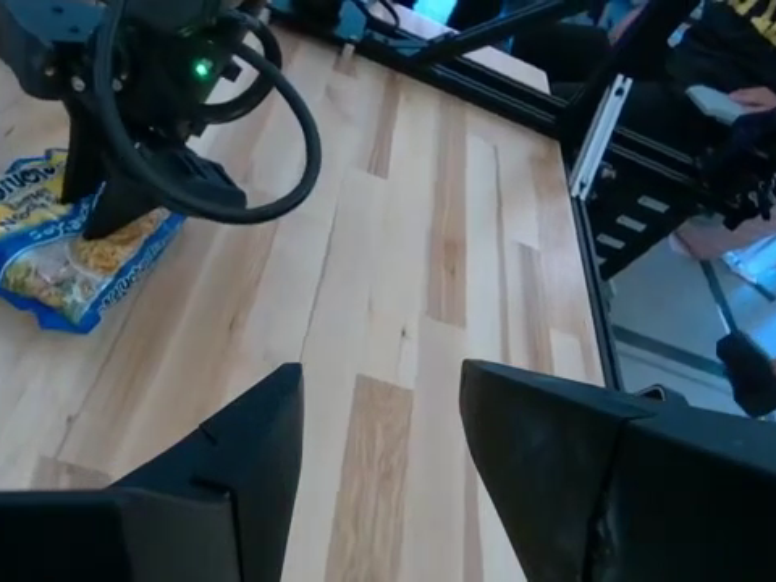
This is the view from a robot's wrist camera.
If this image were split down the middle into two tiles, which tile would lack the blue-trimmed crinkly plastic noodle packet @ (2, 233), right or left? Right.
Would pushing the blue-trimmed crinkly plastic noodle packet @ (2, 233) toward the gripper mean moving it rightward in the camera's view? Yes.
